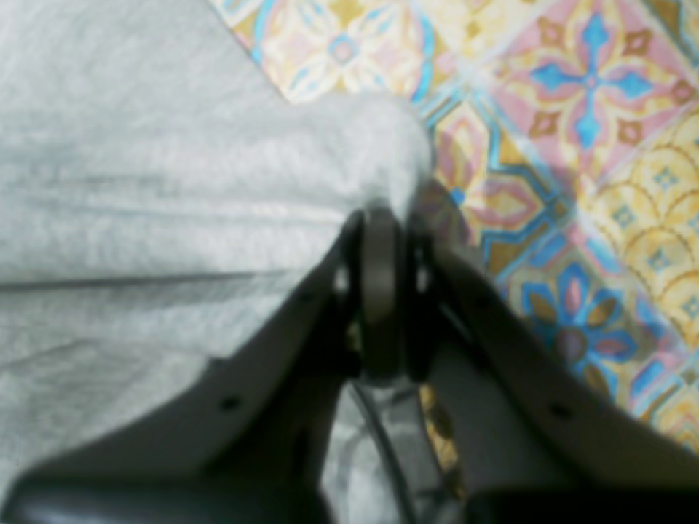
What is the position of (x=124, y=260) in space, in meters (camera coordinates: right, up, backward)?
(-0.089, 0.000, -0.171)

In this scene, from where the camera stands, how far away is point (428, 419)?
0.565 feet

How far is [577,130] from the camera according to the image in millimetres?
190

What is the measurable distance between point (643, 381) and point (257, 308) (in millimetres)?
189

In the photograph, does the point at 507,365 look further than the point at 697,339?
No

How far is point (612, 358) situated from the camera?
0.185 metres

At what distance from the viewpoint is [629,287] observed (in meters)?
0.186

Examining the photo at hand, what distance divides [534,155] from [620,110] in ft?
0.174

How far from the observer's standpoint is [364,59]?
194 mm

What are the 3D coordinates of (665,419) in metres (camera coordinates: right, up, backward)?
(0.158, -0.079, -0.183)

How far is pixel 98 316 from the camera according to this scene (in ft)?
0.587

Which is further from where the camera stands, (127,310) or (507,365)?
(127,310)

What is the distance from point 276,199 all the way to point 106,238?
68mm

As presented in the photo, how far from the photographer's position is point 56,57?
0.589ft

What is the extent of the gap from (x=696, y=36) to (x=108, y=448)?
29.3 cm

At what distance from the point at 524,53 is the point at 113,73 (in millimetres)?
190

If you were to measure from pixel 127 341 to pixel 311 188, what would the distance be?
0.336ft

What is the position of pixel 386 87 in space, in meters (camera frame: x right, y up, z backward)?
(0.019, 0.085, -0.193)

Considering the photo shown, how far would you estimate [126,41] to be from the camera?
0.590 feet

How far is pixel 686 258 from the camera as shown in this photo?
0.612ft
